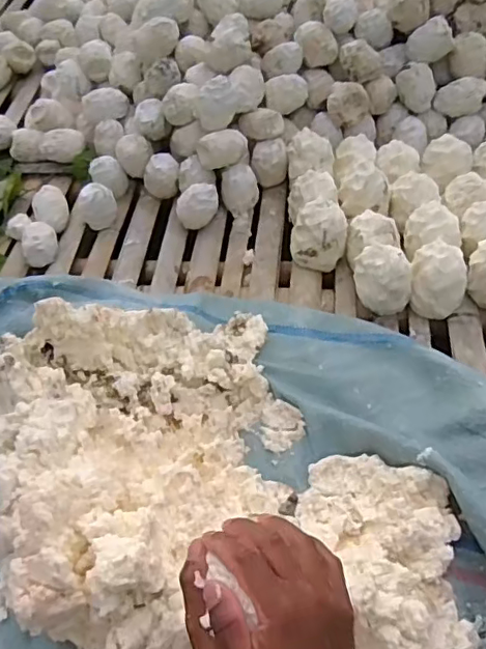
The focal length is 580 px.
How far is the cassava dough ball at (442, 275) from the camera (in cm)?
86.6
